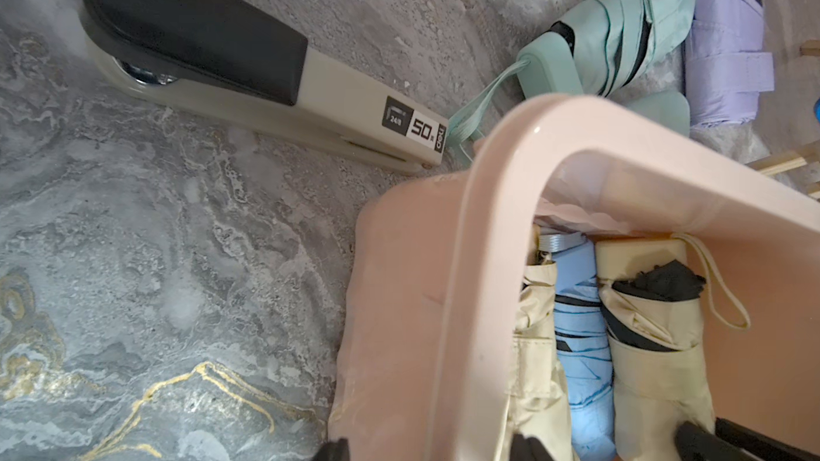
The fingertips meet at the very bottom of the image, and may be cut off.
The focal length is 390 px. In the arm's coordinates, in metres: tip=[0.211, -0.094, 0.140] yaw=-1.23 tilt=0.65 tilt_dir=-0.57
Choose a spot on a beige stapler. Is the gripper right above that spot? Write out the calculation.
Beige stapler: pixel (218, 49)
Spot straight below the gripper: (429, 454)
Offset right in the picture ≈ -0.038 m
Offset up in the picture ≈ 0.104 m
Picture right, in the arm's axes = (cos(yaw), sin(yaw)) = (cos(-1.23), sin(-1.23)) = (0.334, -0.942)
Picture up, in the arm's axes = (-sin(yaw), cos(yaw)) = (0.942, 0.334)
Move = offset right × picture right + offset up × picture up = -0.038 × (0.334, -0.942) + 0.104 × (0.942, 0.334) = (0.085, 0.071) m
Target = tip + move = (0.211, -0.094) + (0.085, 0.071) = (0.296, -0.023) m
Distance to move = √(0.085² + 0.071²) = 0.111 m
Lined up (within 0.02 m)? 0.111 ≥ 0.02, so no
